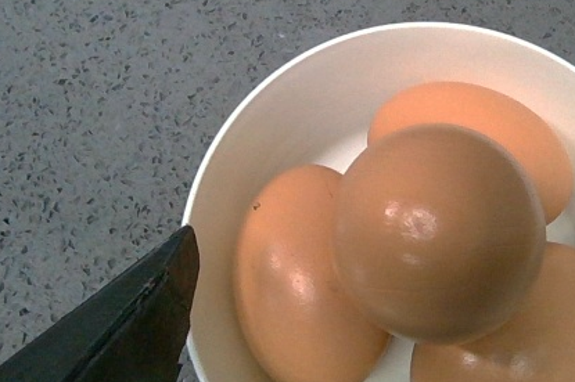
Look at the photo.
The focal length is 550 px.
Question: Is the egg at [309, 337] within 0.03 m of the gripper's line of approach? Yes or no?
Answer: no

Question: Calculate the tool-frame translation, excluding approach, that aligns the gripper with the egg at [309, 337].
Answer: 0.022 m to the left; 0.035 m down

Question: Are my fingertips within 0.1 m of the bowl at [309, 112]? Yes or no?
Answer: yes

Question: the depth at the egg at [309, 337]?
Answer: 0.124 m

